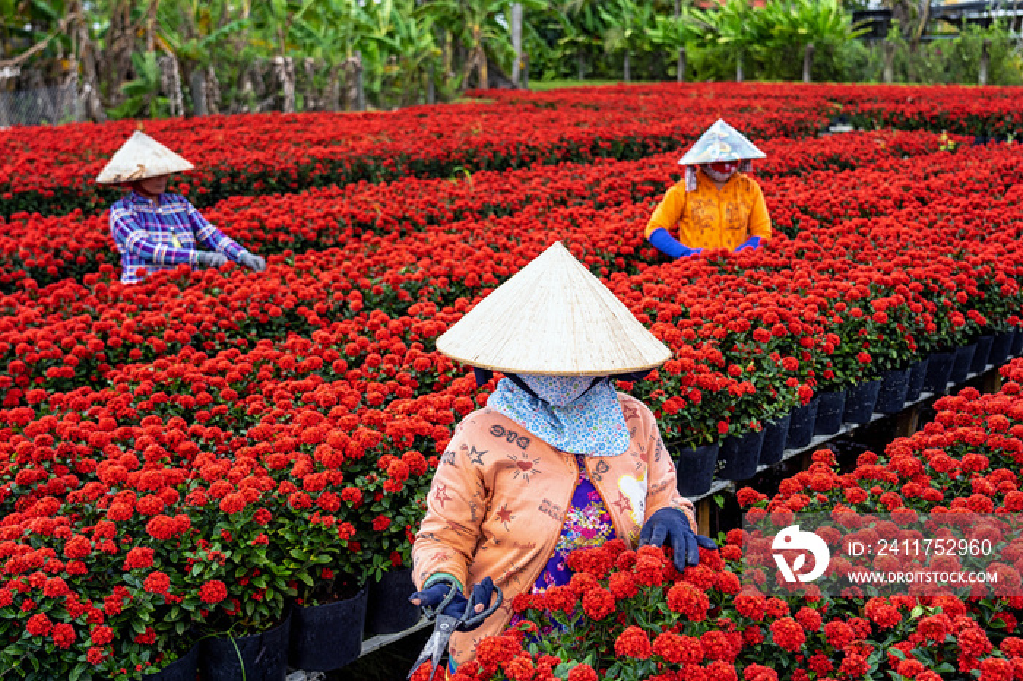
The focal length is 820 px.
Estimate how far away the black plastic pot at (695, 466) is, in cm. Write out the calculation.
Edges: (700, 446), (690, 496)
Actual span ~ 23.6 cm
Span in pixels = sqrt((700 - 690)**2 + (496 - 446)**2) = 51 px
Depth = focal length * actual span / span in pixels = 820 * 23.6 / 51 = 379.5 cm
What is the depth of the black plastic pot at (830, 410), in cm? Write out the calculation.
Edges: (833, 391), (827, 435)
Actual span ~ 24.5 cm
Span in pixels = sqrt((833 - 827)**2 + (435 - 391)**2) = 44 px
Depth = focal length * actual span / span in pixels = 820 * 24.5 / 44 = 456.6 cm
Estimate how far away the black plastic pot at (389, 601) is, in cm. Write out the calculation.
Edges: (392, 570), (392, 633)
Actual span ~ 24.1 cm
Span in pixels = 633 - 570 = 63 px
Depth = focal length * actual span / span in pixels = 820 * 24.1 / 63 = 313.7 cm
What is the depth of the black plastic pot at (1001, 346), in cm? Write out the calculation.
Edges: (1006, 331), (996, 366)
Actual span ~ 24.5 cm
Span in pixels = sqrt((1006 - 996)**2 + (366 - 331)**2) = 36 px
Depth = focal length * actual span / span in pixels = 820 * 24.5 / 36 = 558.1 cm
